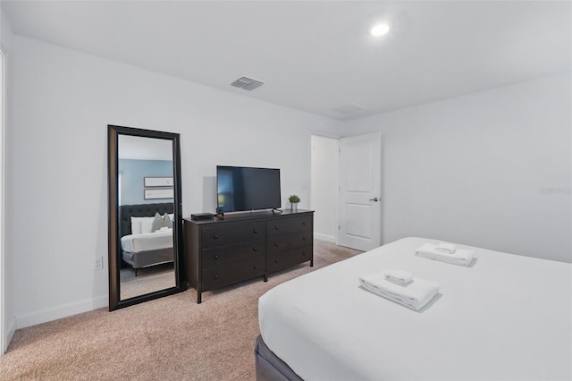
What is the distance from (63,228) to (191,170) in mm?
1318

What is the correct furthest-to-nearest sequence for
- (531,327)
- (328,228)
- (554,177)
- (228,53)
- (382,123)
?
1. (328,228)
2. (382,123)
3. (554,177)
4. (228,53)
5. (531,327)

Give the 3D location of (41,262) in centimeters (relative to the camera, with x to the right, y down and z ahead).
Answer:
(-219, 65, 223)

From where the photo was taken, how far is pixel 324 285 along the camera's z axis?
1.46 metres

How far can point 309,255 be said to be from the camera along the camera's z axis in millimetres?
3674

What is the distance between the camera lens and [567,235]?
2.79 meters

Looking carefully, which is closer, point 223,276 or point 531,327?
point 531,327

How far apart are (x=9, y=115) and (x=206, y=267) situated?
208 centimetres

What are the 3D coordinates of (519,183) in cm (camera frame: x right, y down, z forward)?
(288, -8, 307)

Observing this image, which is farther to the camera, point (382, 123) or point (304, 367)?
point (382, 123)

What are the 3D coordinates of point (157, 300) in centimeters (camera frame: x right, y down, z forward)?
(-137, 117, 265)

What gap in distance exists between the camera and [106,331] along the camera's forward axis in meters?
2.09

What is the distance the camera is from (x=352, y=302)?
4.15 ft

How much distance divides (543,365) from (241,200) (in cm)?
283

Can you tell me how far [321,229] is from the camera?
219 inches

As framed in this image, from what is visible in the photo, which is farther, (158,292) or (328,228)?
(328,228)

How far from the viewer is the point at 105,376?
1611mm

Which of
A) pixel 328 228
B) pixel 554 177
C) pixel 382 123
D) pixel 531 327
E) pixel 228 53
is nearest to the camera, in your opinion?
pixel 531 327

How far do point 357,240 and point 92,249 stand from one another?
3.91m

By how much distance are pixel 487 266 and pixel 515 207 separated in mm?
1920

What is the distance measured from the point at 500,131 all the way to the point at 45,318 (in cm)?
535

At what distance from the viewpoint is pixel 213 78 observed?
9.70 ft

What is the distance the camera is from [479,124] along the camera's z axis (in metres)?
3.36
